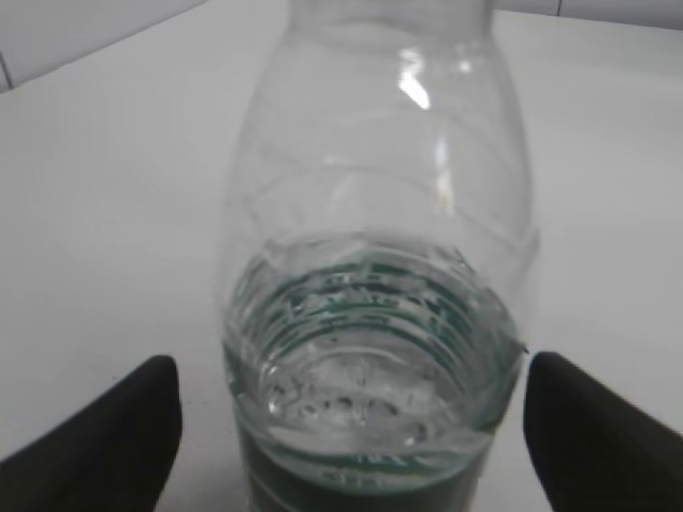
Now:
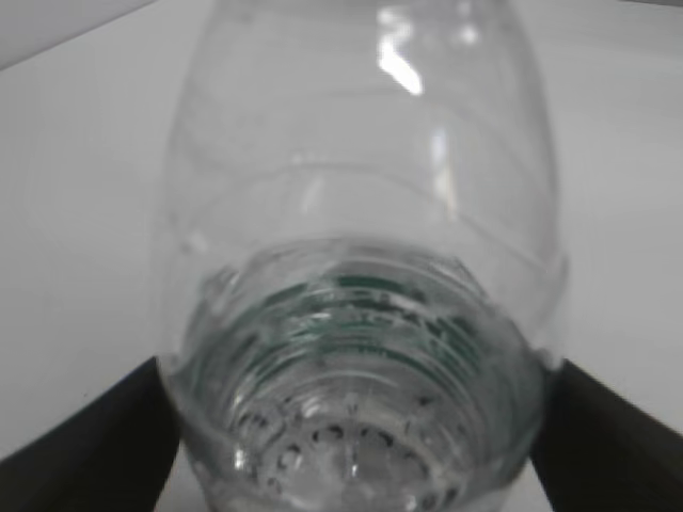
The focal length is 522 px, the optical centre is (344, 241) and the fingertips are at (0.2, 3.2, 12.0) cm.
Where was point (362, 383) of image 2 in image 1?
[370, 359]
